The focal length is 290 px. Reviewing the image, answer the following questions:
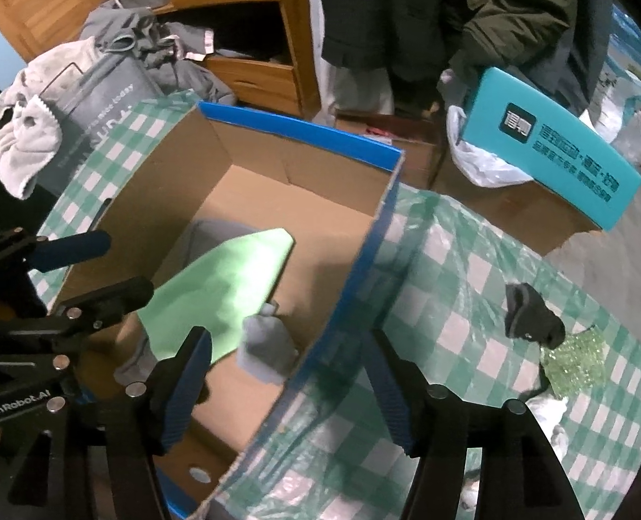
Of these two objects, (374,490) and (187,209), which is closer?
(374,490)

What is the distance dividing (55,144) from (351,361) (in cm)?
56.2

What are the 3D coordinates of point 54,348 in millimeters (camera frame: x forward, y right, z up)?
(75, -103, -36)

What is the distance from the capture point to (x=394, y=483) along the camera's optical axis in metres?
0.213

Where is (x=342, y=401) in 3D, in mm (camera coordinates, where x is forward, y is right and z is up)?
(235, 22, -124)

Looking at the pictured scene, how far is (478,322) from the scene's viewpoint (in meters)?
0.260

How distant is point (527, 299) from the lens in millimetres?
222

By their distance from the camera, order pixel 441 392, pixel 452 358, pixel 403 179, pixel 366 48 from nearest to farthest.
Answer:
pixel 441 392
pixel 452 358
pixel 366 48
pixel 403 179

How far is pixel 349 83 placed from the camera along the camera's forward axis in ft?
1.987

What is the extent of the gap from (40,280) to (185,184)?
0.332 meters

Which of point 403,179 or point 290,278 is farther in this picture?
point 403,179

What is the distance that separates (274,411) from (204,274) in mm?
151

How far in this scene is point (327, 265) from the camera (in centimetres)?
28.9

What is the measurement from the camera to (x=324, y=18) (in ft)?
1.378

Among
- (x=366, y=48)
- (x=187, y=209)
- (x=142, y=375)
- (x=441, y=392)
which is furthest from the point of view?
(x=366, y=48)

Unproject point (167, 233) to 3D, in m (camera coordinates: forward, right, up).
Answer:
(0.302, -0.176, 0.031)

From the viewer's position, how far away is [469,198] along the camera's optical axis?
0.528 metres

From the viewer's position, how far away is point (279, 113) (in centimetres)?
83.4

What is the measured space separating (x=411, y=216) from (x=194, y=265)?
22.2cm

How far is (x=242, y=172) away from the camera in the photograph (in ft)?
1.139

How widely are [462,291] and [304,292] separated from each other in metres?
0.160

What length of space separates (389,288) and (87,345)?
0.330 meters

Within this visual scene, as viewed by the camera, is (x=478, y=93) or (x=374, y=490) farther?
(x=478, y=93)
